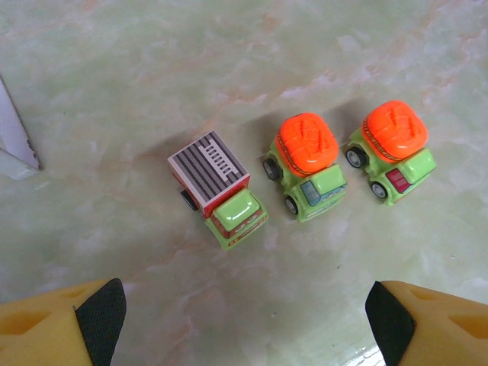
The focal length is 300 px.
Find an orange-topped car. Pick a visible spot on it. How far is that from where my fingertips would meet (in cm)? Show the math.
Where the fingertips would meet: pixel (247, 276), depth ~ 9.5 cm
Orange-topped car: pixel (386, 145), depth ~ 15.0 cm
Ahead = object depth - fingertip depth = 15.0 - 9.5 = 5.5 cm
Right of the fingertips ~ 7.1 cm
Down from the fingertips ~ -4.9 cm
Straight-line distance = sqrt(ahead**2 + right**2 + down**2) = sqrt(5.5**2 + 7.1**2 + (-4.9)**2) = 10.2 cm
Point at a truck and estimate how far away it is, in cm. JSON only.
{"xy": [214, 179], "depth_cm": 13.3}
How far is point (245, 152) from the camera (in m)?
0.177
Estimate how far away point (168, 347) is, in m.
0.145
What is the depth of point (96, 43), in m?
0.191
